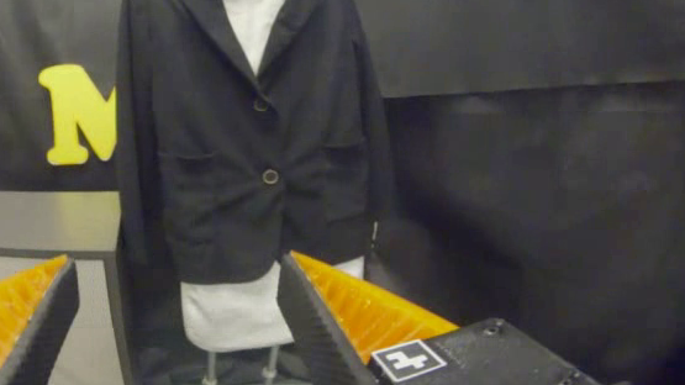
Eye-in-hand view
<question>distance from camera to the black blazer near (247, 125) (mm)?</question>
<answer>About 606 mm.</answer>
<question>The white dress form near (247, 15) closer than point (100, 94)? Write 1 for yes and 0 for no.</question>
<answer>1</answer>
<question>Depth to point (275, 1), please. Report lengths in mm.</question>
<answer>About 578 mm.</answer>
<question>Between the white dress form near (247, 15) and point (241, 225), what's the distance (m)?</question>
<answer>About 0.389 m.</answer>
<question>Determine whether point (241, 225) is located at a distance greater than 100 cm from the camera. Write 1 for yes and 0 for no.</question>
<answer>0</answer>
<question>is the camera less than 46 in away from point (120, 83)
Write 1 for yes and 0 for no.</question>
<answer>1</answer>
